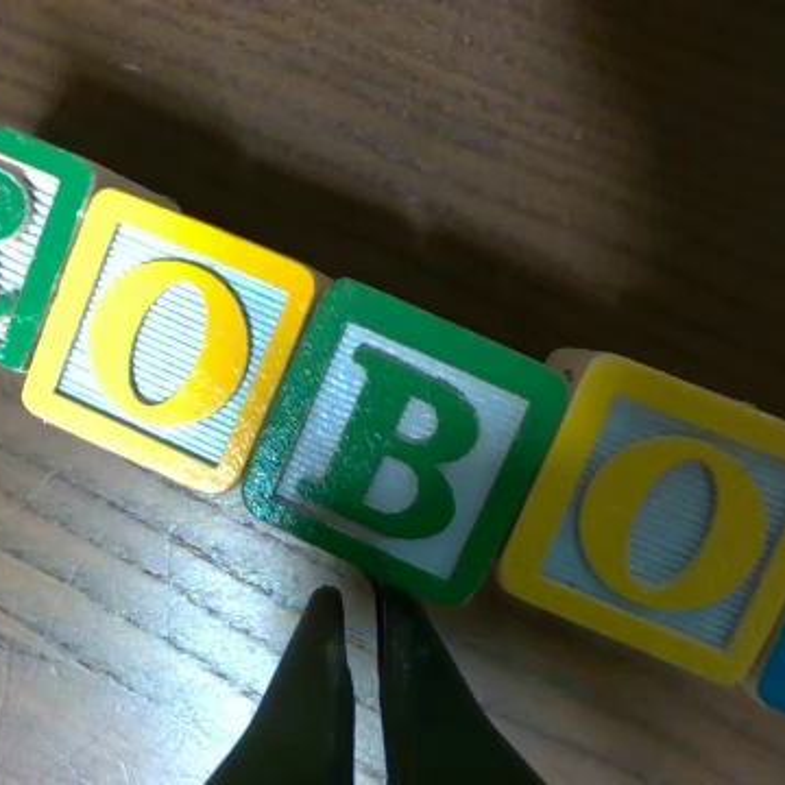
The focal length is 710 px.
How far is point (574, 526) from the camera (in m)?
0.079
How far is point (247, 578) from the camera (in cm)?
11.6
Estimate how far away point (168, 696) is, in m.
0.120
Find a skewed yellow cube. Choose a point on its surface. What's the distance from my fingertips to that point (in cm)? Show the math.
Where the fingertips would meet: at (342, 649), depth: about 9.5 cm
Skewed yellow cube: at (687, 487), depth: about 7.8 cm
Forward = object depth - fingertip depth = 7.8 - 9.5 = -1.7 cm
Right of the fingertips: about 3.8 cm
Down from the fingertips: about -2.4 cm
Distance = sqrt(forward^2 + right^2 + down^2) = sqrt((-1.7)^2 + 3.8^2 + (-2.4)^2) = 4.8 cm
